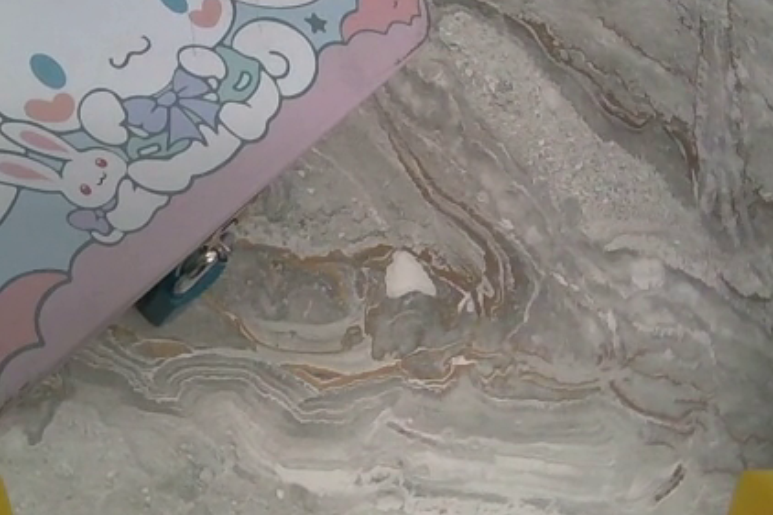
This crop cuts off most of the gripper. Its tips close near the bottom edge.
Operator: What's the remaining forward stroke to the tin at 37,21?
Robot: 8.2 cm.
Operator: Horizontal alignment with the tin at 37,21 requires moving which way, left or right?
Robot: Left.
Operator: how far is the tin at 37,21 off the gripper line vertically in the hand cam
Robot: Up: 4.9 cm.
